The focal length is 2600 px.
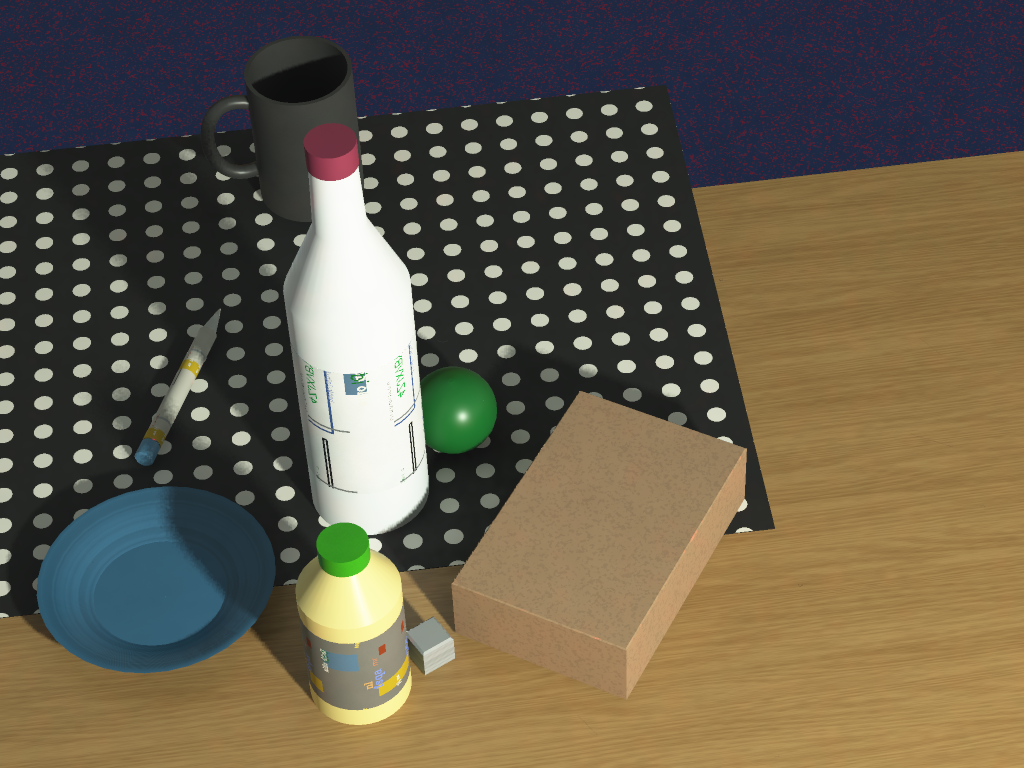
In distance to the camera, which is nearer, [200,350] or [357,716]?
[357,716]

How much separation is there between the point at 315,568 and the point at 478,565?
12.1cm

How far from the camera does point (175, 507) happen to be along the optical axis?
1661 mm

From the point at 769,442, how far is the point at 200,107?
1.38 meters

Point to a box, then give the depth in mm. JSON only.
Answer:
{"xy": [600, 543], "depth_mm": 1582}

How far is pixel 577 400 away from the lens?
1663 millimetres

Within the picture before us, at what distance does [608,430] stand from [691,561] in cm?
10.5

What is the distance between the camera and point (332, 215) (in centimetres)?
148.6

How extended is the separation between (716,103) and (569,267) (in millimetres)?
1122

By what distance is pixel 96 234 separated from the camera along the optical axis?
1858mm

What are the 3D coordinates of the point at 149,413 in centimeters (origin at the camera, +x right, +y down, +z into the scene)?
(-24.2, 2.0, 173.7)

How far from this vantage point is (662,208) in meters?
1.85

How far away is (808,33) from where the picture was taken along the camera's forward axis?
2.98 meters

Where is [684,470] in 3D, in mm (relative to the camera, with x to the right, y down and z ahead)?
(107, 54, 1620)

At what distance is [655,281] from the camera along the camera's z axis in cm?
180.5

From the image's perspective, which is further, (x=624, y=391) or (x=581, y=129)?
(x=581, y=129)

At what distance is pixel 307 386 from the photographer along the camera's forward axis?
1.57 m

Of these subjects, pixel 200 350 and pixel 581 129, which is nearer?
pixel 200 350

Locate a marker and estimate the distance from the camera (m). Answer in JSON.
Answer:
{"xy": [177, 392], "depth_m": 1.733}
